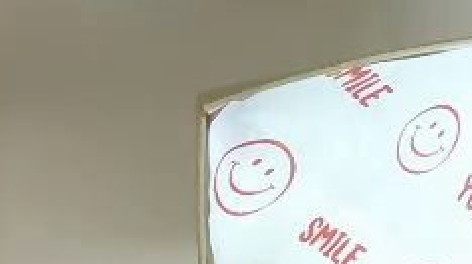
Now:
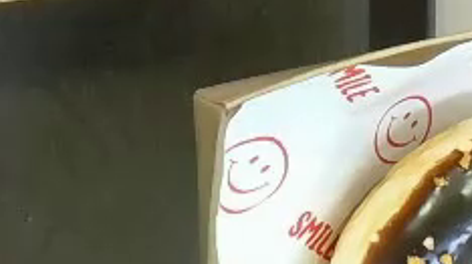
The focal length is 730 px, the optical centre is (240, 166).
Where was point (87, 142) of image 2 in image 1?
out of view
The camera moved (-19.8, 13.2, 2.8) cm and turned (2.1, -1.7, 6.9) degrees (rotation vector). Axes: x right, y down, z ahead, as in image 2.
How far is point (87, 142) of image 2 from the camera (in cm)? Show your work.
In image 1: out of view, so can't triangulate
Estimated depth ≈ 29.1 cm
